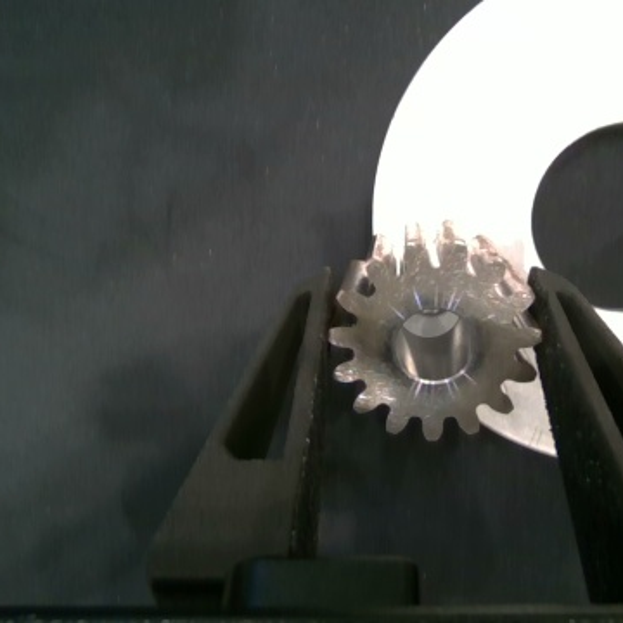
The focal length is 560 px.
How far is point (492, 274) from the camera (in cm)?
10.4
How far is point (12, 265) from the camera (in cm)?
18.3
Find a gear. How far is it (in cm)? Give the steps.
Pixel: (459, 329)
Edges: (337, 345), (527, 318)
Size in pixels = sqrt((527 - 337)^2 + (345 - 318)^2) = 192 px
Actual size: about 3.7 cm
Distance = focal length * actual size / size in pixels = 560 * 3.7 / 192 = 10.8 cm
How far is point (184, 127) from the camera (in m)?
0.167
